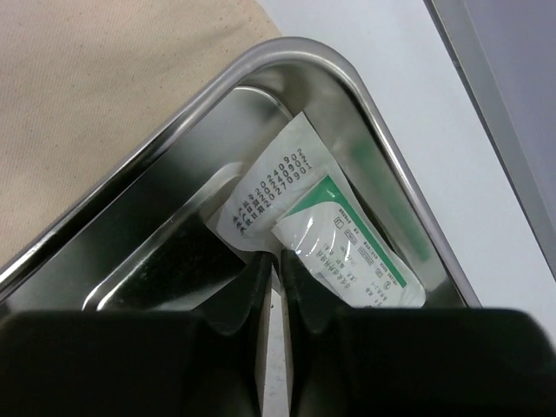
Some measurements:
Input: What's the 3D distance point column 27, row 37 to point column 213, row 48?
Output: 55 mm
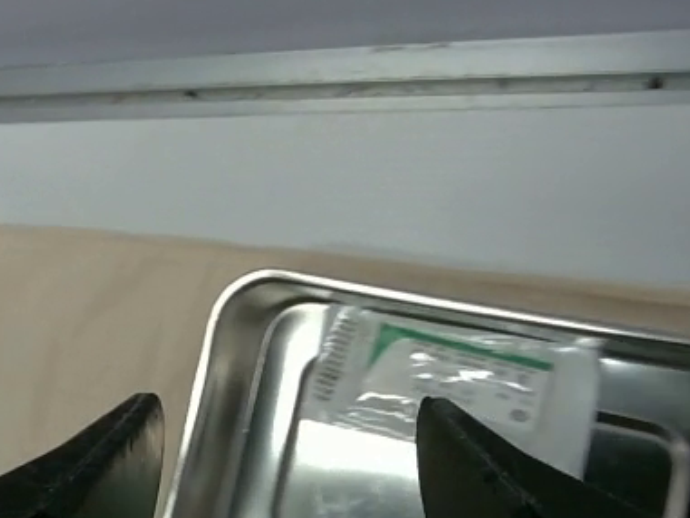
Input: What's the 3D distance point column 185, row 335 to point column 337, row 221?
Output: 101 mm
